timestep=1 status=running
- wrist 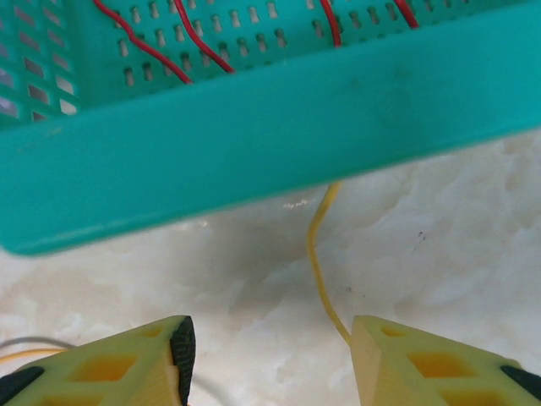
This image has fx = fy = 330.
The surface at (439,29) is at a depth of 1.6 inches.
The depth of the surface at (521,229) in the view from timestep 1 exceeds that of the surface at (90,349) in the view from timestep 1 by 2.7 inches.
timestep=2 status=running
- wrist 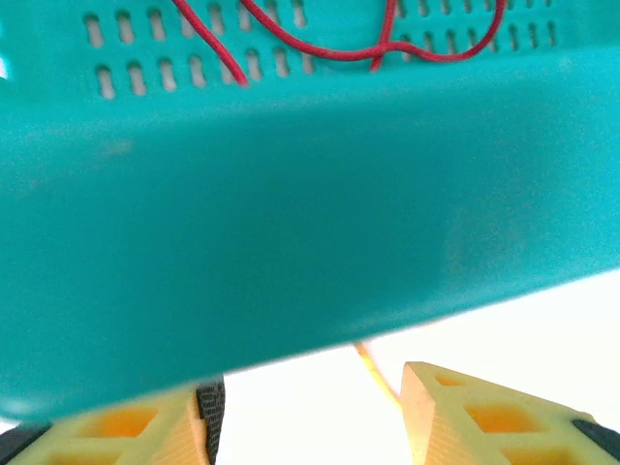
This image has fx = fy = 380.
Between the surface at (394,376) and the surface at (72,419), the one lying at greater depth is the surface at (394,376).
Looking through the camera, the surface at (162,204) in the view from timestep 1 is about 1.5 inches away.
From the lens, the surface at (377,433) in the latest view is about 5.3 inches away.
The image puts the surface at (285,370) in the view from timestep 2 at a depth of 5.0 inches.
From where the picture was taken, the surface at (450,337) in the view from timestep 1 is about 5.3 inches away.
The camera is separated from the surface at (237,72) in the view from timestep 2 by 4.7 inches.
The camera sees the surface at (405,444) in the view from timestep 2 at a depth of 5.4 inches.
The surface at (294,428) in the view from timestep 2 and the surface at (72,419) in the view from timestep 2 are 3.2 inches apart.
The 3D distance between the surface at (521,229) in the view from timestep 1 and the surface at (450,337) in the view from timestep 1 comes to 2.2 inches.
